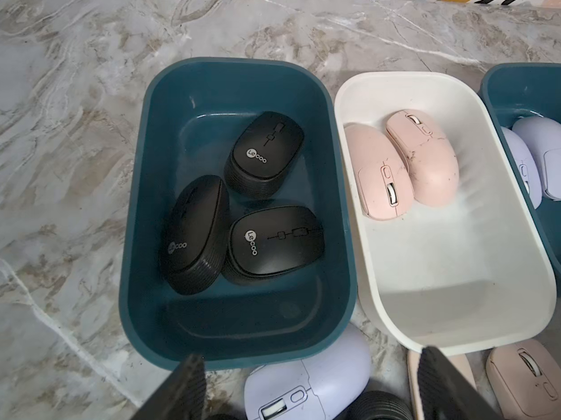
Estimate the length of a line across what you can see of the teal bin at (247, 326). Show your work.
Actual span ≈ 24.0 cm
Edge pixels: (237, 59), (237, 367)
Span in the image = 367 - 59 = 308 px
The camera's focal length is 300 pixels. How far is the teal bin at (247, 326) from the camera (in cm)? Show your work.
Distance from the camera = focal length * actual span / span in the image = 300 * 24.0 / 308 = 23.4 cm
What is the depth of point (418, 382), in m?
0.093
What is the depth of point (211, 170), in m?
0.304
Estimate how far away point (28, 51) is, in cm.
32.6
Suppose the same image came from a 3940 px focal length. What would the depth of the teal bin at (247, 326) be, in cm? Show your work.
Distance from the camera = focal length * actual span / span in the image = 3940 * 24.0 / 308 = 307.0 cm
